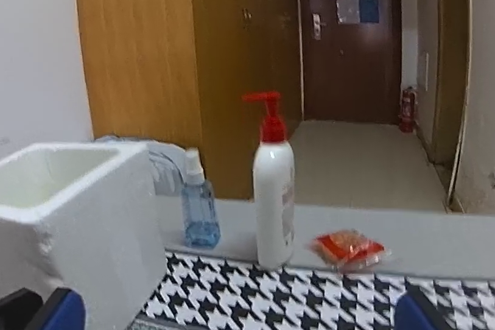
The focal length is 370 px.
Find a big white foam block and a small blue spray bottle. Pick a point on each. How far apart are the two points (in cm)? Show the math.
Big white foam block: at (50, 216), depth ~ 24.5 cm
Small blue spray bottle: at (202, 232), depth ~ 48.0 cm
Offset in the image plane ~ 9.8 cm
Depth offset = 48.0 - 24.5 = 23.5 cm
Straight-line distance = sqrt(offset in the image plane**2 + depth offset**2) = sqrt(9.8**2 + 23.5**2) = 25.5 cm
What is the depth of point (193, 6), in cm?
134.5
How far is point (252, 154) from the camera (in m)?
2.240
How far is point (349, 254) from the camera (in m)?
0.406
